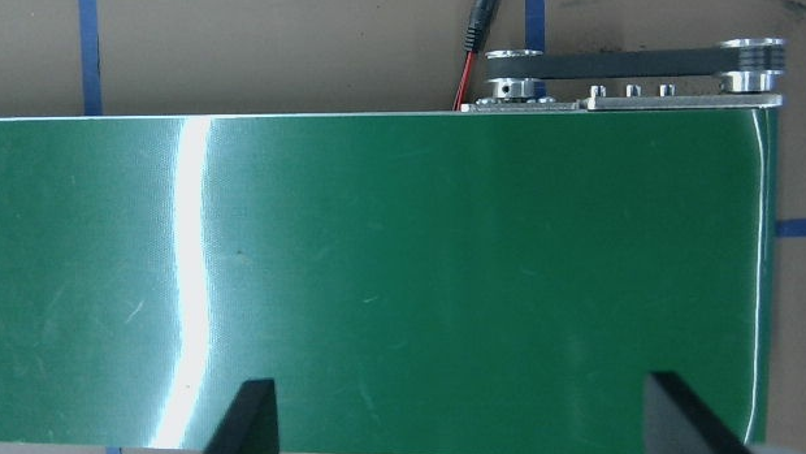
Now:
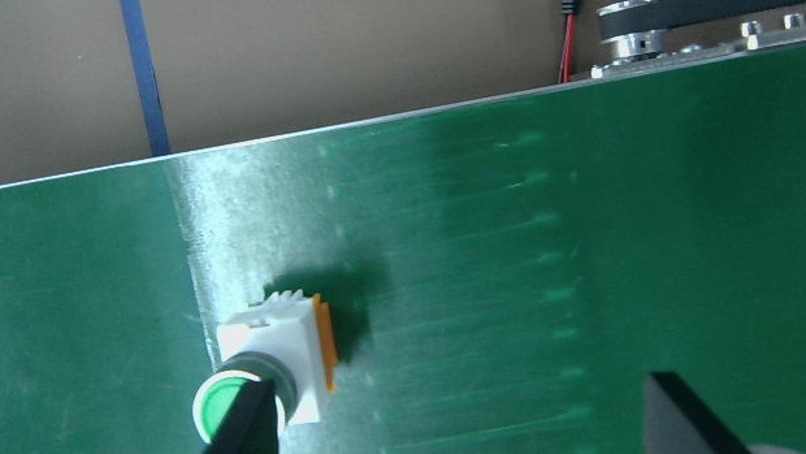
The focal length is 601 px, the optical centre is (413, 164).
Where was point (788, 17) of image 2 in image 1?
[629, 87]
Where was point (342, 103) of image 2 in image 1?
[264, 95]
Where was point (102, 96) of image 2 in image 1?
[47, 53]
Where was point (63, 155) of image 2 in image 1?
[2, 100]
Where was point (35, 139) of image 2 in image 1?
out of view
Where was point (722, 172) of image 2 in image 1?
[556, 205]
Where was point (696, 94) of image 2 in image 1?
[544, 137]
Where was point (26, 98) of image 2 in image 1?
out of view
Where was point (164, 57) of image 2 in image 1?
[110, 27]
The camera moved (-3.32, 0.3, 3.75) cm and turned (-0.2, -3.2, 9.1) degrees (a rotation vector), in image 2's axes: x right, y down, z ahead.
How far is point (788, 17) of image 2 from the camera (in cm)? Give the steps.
In image 1: (629, 87)
Lens distortion: small
Without the rotation = (629, 87) rotated by (0.2, 3.2, -9.1) degrees = (652, 47)
Disparity in x = 652 - 788 = -136 px
Pixels from centre = 652 - 413 = 239 px
Depth = (focal length · move right - pixels from centre · move ahead) / disparity = (601 · (-3.32) - 239 · 3.75) / (-136) = (-1995.32 - 896.25) / (-136) = -2891.57 / (-136) = 21.3 cm
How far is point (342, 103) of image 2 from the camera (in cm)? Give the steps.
In image 1: (264, 95)
Lens distortion: small
Without the rotation = (264, 95) rotated by (0.2, 3.2, -9.1) degrees = (290, 115)
Disparity in x = 290 - 342 = -52 px
Pixels from centre = 290 - 413 = -123 px
Depth = (focal length · move right - pixels from centre · move ahead) / disparity = (601 · (-3.32) - (-123) · 3.75) / (-52) = (-1995.32 - (-461.25)) / (-52) = -1534.07 / (-52) = 29.5 cm
